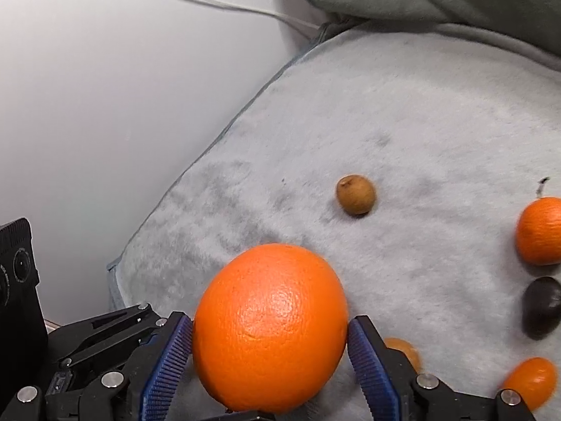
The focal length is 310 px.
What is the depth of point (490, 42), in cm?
18.3
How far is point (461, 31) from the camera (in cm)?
20.4
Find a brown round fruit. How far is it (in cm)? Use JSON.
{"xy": [356, 195], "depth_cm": 18.4}
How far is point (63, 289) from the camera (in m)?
0.351
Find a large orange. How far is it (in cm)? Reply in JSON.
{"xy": [269, 325], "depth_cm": 10.4}
